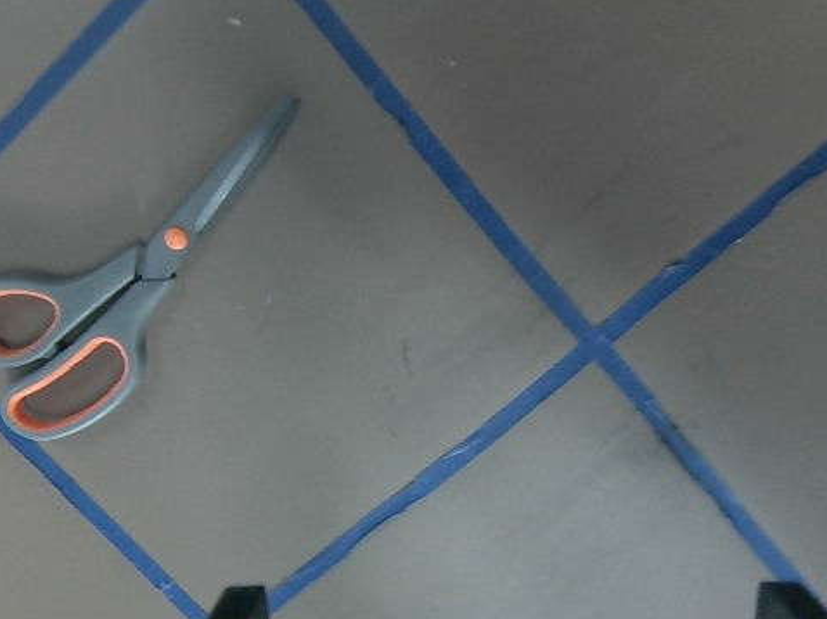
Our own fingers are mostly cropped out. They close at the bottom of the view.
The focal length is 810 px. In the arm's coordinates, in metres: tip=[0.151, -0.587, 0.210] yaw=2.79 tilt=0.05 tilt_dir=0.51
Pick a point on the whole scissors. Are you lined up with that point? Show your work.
Whole scissors: at (99, 312)
Where the gripper would land: (505, 364)
Error right in the picture: about -0.183 m
Error up in the picture: about 0.029 m
Picture right, in the arm's axes = (cos(yaw), sin(yaw)) = (cos(2.79), sin(2.79)) = (-0.939, 0.344)
Picture up, in the arm's axes = (-sin(yaw), cos(yaw)) = (-0.344, -0.939)
Move = error right * picture right + error up * picture up = -0.183 * (-0.939, 0.344) + 0.029 * (-0.344, -0.939) = (0.162, -0.090) m
Goal = tip + move = (0.151, -0.587) + (0.162, -0.090) = (0.313, -0.677) m
Distance to move = sqrt(0.162^2 + (-0.090)^2) = 0.185 m
Lined up (within 0.02 m)? 0.185 >= 0.02, so no
